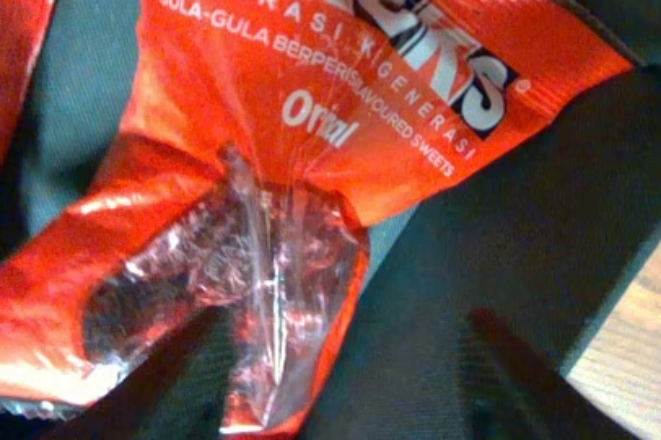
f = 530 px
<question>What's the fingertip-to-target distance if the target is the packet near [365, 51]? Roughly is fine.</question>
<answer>0.06 m</answer>
